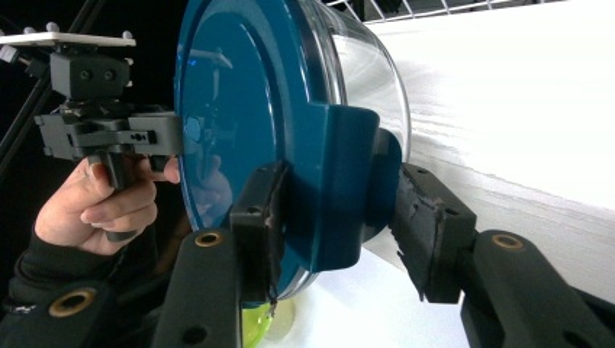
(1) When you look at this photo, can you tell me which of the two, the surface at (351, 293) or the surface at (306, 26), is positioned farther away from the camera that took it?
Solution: surface at (351, 293)
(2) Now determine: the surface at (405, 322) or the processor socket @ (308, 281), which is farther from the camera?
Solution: Not in frame.
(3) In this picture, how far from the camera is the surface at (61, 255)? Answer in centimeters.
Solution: 27.4
